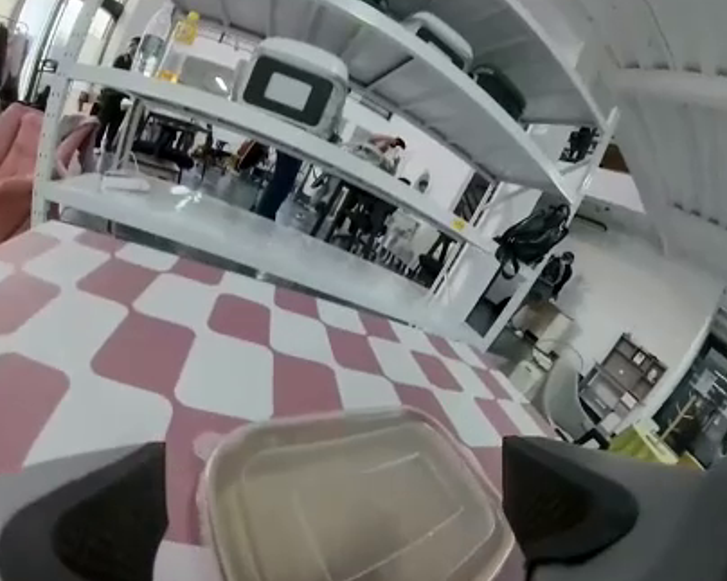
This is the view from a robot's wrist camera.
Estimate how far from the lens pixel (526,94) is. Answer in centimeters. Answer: 132.0cm
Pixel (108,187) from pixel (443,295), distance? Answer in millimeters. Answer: 2078mm
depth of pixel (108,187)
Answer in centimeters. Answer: 74.4cm
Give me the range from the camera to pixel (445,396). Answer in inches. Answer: 13.7in
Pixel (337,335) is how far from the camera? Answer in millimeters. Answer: 358mm
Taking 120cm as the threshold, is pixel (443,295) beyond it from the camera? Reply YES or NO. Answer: YES
